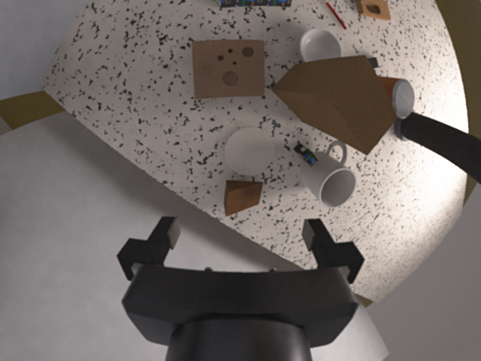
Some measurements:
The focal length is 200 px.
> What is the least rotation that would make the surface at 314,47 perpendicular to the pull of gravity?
About 0 deg.
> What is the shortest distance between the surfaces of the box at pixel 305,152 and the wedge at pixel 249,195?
About 3.3 inches.
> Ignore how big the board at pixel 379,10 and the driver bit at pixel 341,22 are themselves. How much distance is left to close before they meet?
About 2.2 inches.
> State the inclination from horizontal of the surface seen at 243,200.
About 32 deg.
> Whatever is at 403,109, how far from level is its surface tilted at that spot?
About 0 deg.
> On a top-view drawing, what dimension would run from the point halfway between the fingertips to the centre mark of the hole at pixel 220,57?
About 6.2 inches.
